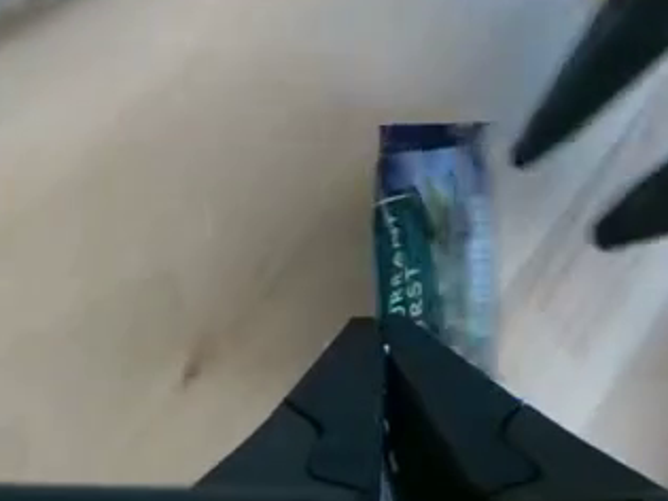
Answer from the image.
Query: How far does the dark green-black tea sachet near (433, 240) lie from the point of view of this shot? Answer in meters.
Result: 0.120 meters
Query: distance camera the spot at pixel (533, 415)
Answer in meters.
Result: 0.072 meters
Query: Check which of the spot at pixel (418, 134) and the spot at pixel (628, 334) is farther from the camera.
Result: the spot at pixel (628, 334)
